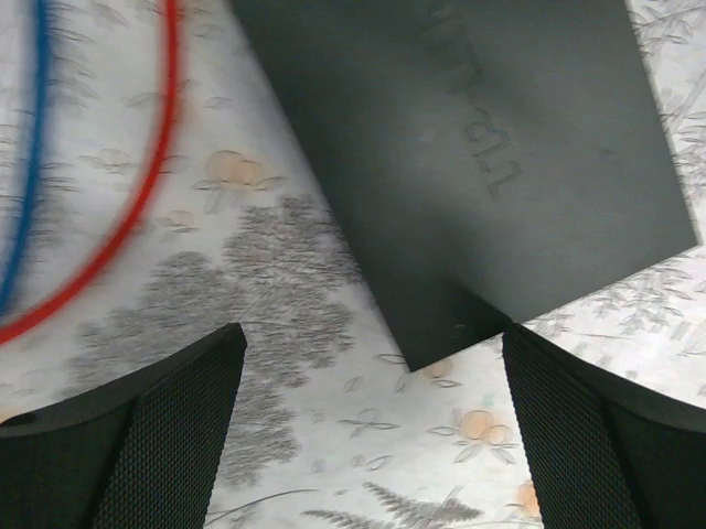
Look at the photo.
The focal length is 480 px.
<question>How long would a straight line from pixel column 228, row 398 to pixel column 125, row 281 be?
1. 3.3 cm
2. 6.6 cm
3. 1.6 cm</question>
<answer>2. 6.6 cm</answer>
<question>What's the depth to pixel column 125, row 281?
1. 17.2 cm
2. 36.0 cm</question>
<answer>1. 17.2 cm</answer>
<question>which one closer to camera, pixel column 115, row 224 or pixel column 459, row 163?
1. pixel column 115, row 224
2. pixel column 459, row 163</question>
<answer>2. pixel column 459, row 163</answer>
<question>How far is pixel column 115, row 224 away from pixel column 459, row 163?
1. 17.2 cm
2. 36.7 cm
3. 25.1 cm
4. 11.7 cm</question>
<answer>4. 11.7 cm</answer>
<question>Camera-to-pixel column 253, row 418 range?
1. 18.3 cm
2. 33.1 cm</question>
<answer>1. 18.3 cm</answer>
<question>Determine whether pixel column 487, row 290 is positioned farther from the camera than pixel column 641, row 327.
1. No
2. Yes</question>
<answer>1. No</answer>
